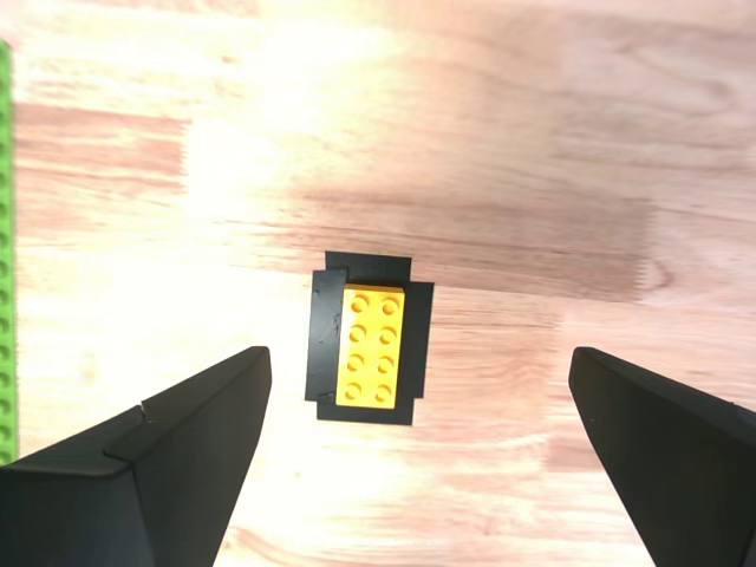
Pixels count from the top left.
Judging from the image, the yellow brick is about 7 cm long.
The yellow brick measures 3 cm across.
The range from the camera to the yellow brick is 25 cm.
